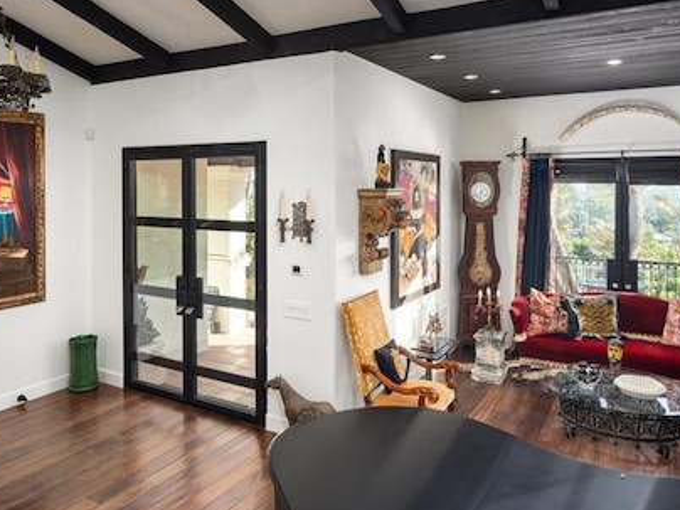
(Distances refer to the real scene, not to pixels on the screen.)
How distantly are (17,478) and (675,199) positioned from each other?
6.50 metres

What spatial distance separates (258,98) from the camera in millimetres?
4787

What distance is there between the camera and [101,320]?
591 cm

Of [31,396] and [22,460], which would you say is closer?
[22,460]

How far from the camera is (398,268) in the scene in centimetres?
537

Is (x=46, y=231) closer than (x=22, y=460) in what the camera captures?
No

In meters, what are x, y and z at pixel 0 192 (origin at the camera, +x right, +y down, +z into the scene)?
(-2.93, -0.53, 5.12)

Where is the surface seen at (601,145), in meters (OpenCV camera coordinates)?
(2.87, -1.19, 6.37)

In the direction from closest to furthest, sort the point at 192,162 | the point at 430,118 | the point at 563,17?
the point at 563,17 → the point at 192,162 → the point at 430,118

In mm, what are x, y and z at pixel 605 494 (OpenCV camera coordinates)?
(930, 838, 1967)

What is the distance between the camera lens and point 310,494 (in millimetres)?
1994

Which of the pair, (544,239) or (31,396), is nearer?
(31,396)

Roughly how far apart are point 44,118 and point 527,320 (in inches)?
201

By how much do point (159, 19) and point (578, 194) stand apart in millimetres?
4685

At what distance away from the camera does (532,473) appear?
82.8 inches

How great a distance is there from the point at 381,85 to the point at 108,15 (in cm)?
227

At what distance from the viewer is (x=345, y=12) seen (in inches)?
165

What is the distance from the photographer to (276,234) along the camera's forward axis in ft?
15.4

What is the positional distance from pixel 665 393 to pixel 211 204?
398 cm

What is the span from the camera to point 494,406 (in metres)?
5.29

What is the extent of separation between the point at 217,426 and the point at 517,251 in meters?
4.00

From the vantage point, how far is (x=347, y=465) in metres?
2.21

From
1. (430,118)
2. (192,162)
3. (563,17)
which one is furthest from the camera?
(430,118)
